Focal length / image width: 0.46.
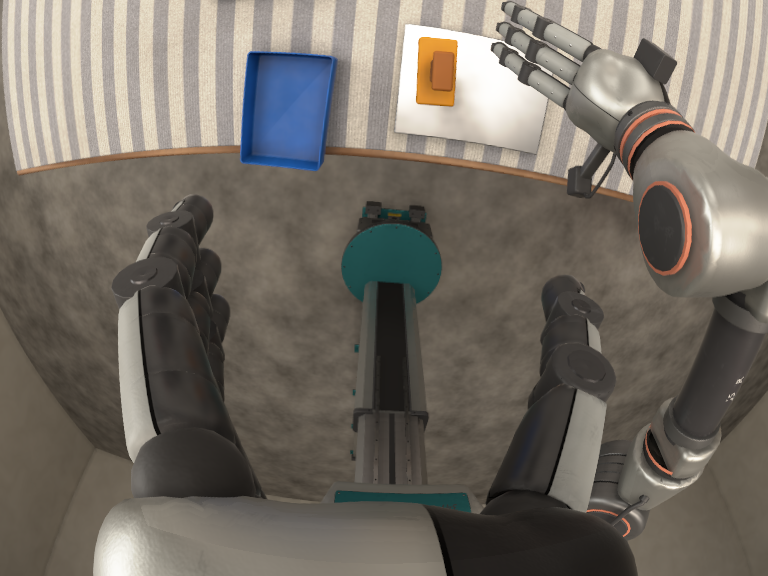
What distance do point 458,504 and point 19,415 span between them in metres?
4.575

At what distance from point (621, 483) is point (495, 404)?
2.377 m

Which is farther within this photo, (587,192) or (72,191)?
(72,191)

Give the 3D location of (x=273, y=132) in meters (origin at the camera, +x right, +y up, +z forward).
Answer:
(-0.222, 0.312, 0.635)

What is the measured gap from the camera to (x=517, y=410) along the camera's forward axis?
2.510m

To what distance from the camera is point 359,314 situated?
196.0 centimetres

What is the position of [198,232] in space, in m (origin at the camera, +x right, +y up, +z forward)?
(-0.062, 0.018, 0.104)

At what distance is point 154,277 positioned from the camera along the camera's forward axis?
68 millimetres

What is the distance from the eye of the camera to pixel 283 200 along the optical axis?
1577mm

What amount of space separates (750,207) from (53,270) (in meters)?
3.130

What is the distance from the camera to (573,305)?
11.3cm

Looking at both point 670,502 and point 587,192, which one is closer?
point 587,192

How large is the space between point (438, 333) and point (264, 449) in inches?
81.69

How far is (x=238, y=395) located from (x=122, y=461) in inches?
122.10

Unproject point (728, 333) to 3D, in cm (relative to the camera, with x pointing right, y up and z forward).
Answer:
(23.3, -3.1, 15.4)

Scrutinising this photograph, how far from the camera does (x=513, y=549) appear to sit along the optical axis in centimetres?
3.0

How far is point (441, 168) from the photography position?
1.489 metres

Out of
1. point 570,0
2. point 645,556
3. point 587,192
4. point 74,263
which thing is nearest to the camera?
point 587,192

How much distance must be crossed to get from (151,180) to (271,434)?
2.213 metres

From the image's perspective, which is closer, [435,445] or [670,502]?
[435,445]

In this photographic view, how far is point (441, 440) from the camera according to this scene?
8.967ft

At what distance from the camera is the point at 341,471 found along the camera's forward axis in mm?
3092

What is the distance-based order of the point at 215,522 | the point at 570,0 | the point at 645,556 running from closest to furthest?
1. the point at 215,522
2. the point at 570,0
3. the point at 645,556
